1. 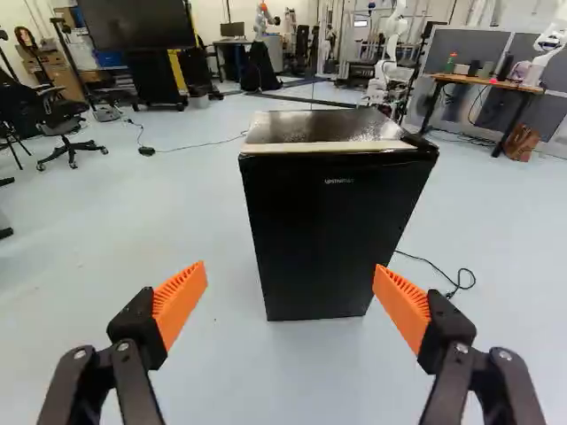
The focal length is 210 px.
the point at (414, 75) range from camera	3.03 m
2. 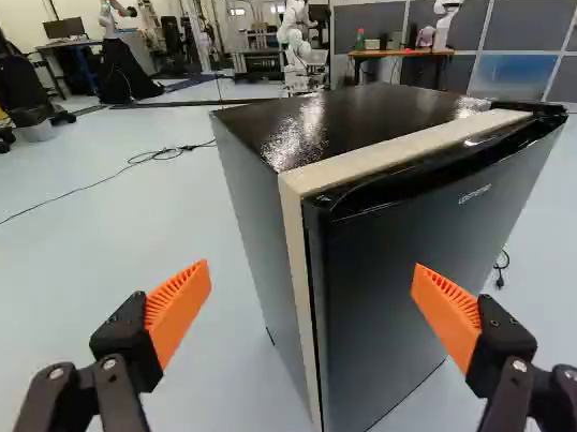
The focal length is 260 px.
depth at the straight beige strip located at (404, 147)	0.30 m
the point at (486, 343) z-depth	0.10 m
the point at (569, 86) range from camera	2.61 m
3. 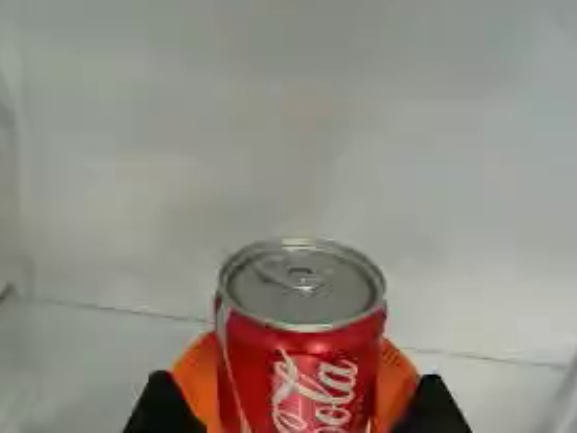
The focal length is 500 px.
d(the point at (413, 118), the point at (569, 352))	0.19 m
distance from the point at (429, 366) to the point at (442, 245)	0.09 m
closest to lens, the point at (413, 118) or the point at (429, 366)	the point at (413, 118)
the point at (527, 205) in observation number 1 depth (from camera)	1.71 m
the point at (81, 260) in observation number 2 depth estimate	1.47 m
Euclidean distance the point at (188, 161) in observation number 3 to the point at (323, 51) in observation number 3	0.09 m
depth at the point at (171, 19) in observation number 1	2.98 m
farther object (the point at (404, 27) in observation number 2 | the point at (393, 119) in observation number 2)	the point at (404, 27) in observation number 2
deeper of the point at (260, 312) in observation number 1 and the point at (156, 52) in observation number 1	the point at (156, 52) in observation number 1
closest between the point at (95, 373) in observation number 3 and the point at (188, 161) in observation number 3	the point at (188, 161) in observation number 3
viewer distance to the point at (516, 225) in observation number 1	1.53 m
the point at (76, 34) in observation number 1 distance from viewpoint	3.41 m
